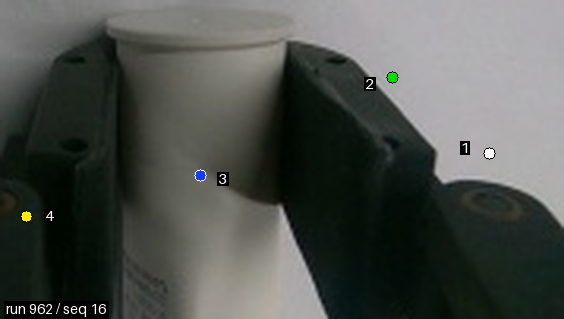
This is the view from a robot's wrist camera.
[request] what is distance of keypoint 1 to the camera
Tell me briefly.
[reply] Somewhere near 0.173 m.
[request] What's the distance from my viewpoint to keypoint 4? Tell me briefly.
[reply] The depth is 0.063 m.
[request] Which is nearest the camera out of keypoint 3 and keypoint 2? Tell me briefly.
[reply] It's keypoint 3.
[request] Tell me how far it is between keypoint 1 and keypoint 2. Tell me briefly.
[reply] ~0.040 m
